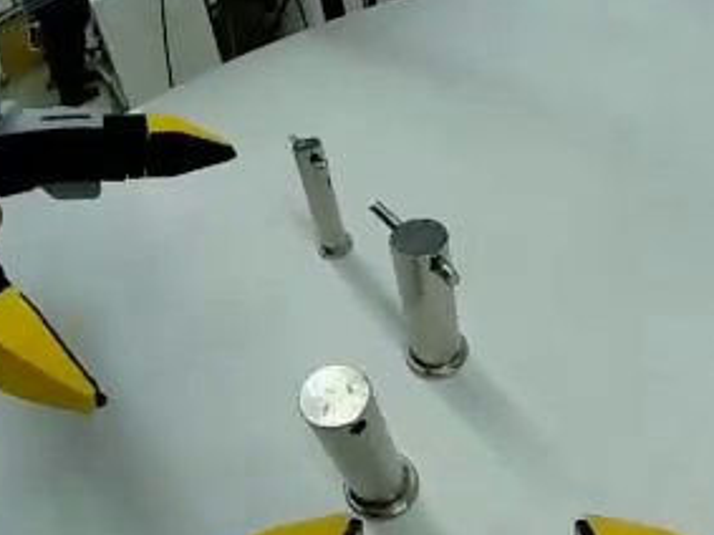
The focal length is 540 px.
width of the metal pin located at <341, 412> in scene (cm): 1.8
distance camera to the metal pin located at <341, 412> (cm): 13.1
